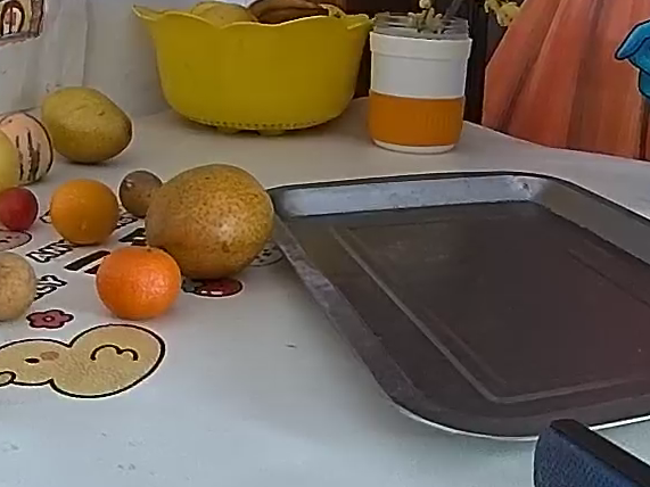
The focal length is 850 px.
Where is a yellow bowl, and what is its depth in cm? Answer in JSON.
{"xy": [233, 76], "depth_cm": 68.4}
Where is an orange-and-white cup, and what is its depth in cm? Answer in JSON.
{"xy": [417, 72], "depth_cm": 66.2}
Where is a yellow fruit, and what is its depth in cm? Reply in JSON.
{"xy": [207, 215], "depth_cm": 37.3}
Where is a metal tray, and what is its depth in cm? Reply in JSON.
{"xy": [505, 303], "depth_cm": 37.0}
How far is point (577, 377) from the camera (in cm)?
30.0
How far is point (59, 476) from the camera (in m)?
0.24
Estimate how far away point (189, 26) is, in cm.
67.5
